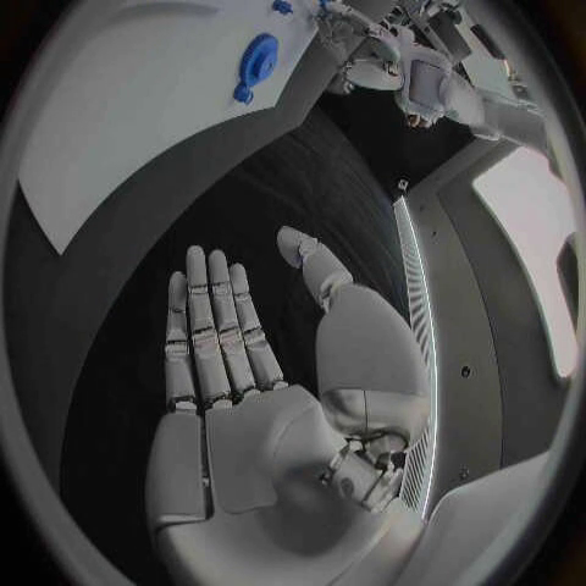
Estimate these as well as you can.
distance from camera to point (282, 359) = 0.556 m
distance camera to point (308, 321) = 0.667 m
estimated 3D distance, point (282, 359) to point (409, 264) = 1.836 m
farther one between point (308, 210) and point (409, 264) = point (409, 264)
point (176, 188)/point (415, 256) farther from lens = point (415, 256)
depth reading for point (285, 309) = 0.626 m
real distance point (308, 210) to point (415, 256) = 1.508 m
